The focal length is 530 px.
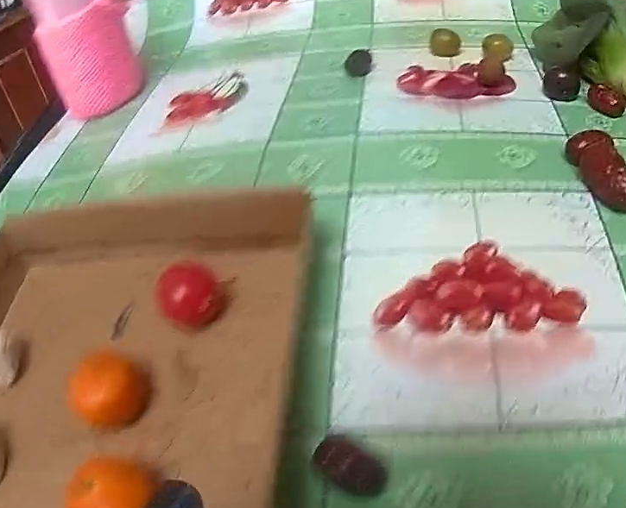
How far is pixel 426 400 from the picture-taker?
0.198 metres

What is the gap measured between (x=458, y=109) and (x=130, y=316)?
24.3cm

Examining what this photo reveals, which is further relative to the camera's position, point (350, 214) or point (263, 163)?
point (263, 163)

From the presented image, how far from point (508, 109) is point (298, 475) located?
27.2cm

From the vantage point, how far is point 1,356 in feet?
0.761

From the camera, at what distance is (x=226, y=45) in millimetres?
495

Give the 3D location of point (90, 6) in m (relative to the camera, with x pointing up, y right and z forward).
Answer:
(0.205, -0.189, 0.375)

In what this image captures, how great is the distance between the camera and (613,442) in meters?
0.168

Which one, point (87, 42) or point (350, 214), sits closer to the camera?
point (350, 214)

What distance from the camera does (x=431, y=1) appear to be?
47.2 cm

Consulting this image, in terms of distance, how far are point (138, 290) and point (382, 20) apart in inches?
13.77

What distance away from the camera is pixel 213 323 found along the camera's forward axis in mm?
242

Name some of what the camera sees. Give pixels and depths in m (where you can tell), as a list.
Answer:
- dark date (347, 466): 0.173 m
- cardboard tray (287, 343)

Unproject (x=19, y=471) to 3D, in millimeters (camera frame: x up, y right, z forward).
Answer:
(-92, -141, 205)

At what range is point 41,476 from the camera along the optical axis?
201 millimetres

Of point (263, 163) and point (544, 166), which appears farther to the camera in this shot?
point (263, 163)

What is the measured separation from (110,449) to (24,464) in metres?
0.050

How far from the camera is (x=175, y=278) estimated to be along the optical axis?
231 millimetres
